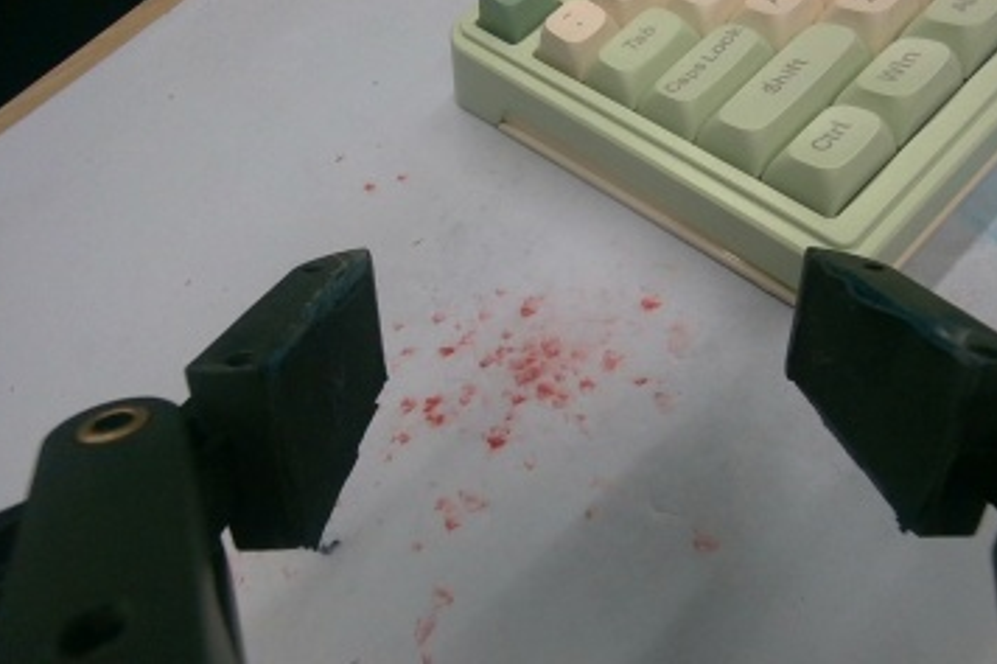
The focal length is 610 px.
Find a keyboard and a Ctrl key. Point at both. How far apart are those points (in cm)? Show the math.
Keyboard: pixel (791, 121), depth ≈ 13.2 cm
Ctrl key: pixel (833, 158), depth ≈ 12.3 cm
Difference across the image ≈ 1.2 cm
Depth difference = 13.2 − 12.3 = 0.9 cm
Total distance = √(difference across the image² + depth difference²) = √(1.2² + 0.9²) = 1.5 cm
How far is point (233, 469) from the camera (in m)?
0.075
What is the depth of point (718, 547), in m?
0.120
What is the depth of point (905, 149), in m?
0.126
